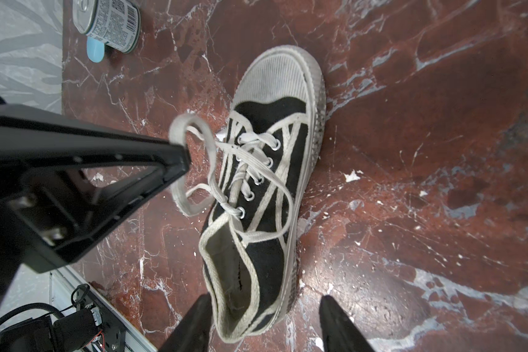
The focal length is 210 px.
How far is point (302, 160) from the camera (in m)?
0.168
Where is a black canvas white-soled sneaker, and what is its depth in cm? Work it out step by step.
Location: (271, 145)
Opposite edges: (214, 318), (259, 56)
Size in pixels = √((259 - 214)² + (318 - 56)²) = 266 px
Actual size ≈ 21.4 cm
Distance from the camera = focal length · actual size / size in pixels = 210 · 21.4 / 266 = 16.9 cm
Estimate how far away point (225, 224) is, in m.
0.168
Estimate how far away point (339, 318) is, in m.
0.075
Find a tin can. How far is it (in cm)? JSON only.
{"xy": [105, 19], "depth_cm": 30.3}
